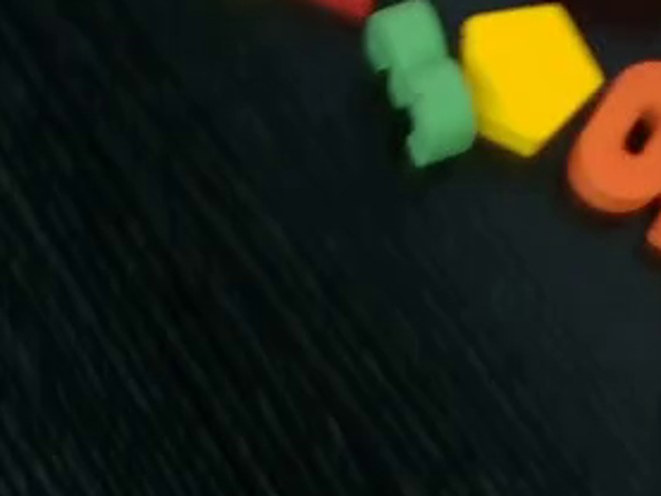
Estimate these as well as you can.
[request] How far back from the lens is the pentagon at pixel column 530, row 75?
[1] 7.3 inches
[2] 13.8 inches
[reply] [2] 13.8 inches
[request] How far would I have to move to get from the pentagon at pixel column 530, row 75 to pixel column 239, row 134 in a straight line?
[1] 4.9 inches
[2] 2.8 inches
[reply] [2] 2.8 inches
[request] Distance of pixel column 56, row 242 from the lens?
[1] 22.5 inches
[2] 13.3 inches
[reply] [2] 13.3 inches
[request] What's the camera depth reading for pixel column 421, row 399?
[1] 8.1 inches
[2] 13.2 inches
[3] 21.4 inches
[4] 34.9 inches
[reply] [2] 13.2 inches
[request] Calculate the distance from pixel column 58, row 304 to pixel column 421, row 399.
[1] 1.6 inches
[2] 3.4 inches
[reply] [2] 3.4 inches
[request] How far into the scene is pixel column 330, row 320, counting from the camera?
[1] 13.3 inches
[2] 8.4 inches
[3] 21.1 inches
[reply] [1] 13.3 inches
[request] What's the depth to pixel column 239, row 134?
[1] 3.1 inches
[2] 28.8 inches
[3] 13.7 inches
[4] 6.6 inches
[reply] [3] 13.7 inches
